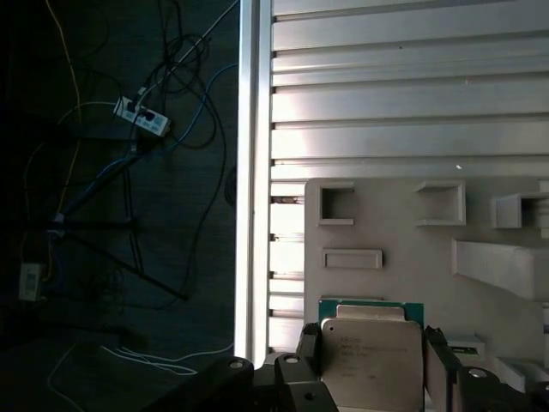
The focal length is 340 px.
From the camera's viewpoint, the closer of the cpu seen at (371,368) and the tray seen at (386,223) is the cpu.
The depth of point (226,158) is 1.23 m.
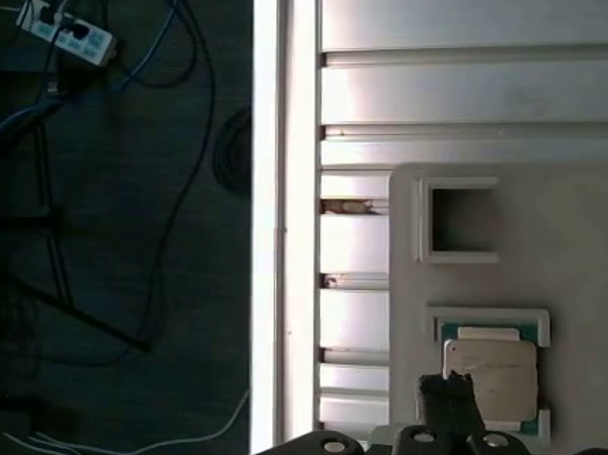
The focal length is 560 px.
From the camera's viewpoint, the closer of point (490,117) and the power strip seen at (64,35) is point (490,117).
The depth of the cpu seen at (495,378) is 0.27 m.
